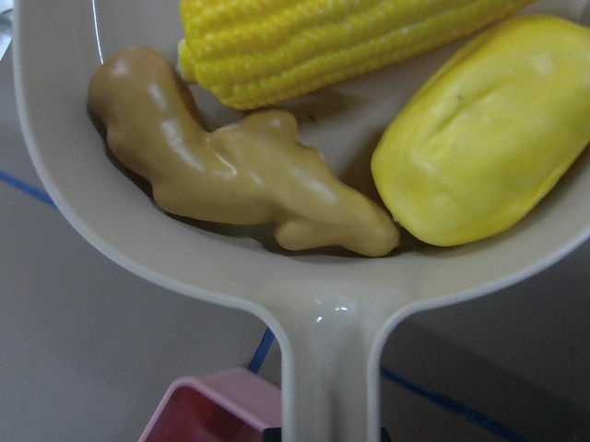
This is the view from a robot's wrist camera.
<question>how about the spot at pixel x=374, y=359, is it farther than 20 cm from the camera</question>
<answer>No</answer>
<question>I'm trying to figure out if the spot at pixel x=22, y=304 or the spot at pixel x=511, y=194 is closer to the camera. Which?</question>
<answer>spot at pixel x=511, y=194</answer>
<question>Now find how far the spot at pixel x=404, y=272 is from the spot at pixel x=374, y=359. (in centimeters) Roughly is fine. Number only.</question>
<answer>4</answer>
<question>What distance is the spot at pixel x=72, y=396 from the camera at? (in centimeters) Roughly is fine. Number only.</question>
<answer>39</answer>
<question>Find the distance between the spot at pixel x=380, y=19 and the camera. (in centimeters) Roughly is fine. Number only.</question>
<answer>13</answer>
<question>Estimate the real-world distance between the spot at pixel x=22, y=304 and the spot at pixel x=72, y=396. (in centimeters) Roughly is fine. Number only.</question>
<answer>10</answer>
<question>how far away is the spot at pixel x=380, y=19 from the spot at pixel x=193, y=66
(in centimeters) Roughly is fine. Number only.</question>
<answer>7</answer>
